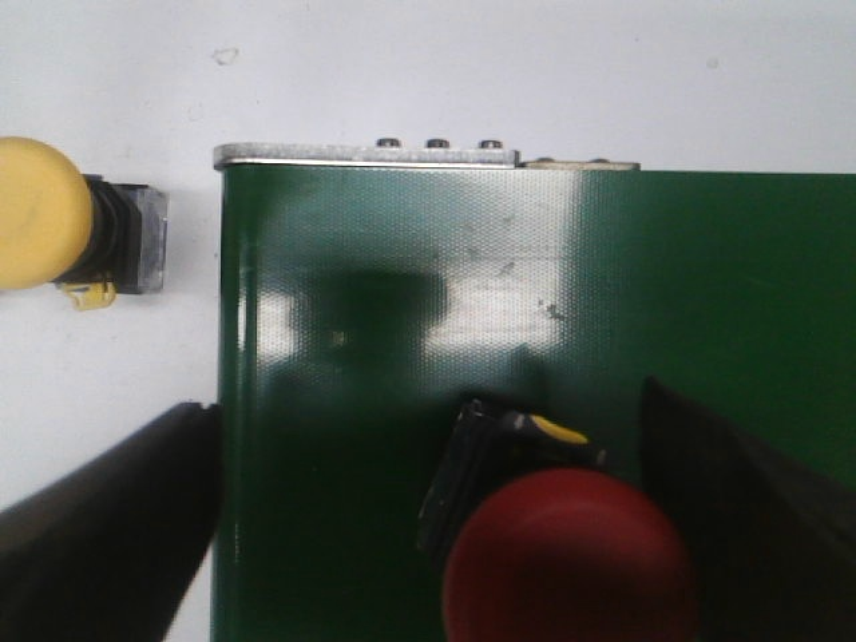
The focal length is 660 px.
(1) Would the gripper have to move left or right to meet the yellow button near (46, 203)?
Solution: Left, I think.
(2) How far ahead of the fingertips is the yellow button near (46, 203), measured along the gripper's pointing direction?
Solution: Still 2.6in.
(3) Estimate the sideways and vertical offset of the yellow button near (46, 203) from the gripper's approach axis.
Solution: The gripper should go 3.7in left and 1.4in up.
